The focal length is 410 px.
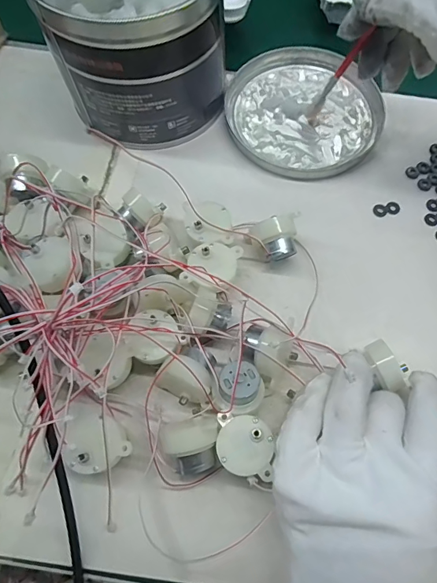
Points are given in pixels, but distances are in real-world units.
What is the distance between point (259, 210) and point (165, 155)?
0.294 feet

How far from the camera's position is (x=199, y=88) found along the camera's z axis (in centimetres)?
33.3

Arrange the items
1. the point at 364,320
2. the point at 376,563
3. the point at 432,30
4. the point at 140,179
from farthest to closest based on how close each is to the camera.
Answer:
1. the point at 140,179
2. the point at 364,320
3. the point at 432,30
4. the point at 376,563

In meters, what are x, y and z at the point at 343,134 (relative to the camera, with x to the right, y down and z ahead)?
(0.106, -0.131, 0.342)

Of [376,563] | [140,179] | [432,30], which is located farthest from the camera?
[140,179]

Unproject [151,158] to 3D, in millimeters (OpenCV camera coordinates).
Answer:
(-51, -105, 336)

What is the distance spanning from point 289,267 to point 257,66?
0.194m

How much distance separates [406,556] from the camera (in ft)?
0.576

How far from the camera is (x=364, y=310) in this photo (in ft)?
0.924

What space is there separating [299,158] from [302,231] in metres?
0.069

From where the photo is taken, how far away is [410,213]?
31.0cm

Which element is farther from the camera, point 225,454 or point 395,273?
point 395,273

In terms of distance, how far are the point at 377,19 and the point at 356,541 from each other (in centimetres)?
28.7

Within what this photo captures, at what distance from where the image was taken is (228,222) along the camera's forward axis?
11.32 inches

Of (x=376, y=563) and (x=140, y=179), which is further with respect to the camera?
(x=140, y=179)

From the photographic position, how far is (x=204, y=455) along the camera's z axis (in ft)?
0.760

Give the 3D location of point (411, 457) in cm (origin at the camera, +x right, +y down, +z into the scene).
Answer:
(9.5, 8.1, 19.3)

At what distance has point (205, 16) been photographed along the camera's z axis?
29.3 cm

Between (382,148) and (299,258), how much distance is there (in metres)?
0.124

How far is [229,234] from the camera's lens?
11.00 inches

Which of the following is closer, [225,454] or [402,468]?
[402,468]

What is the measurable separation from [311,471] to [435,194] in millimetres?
240

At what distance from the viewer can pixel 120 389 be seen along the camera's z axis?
26.4 cm
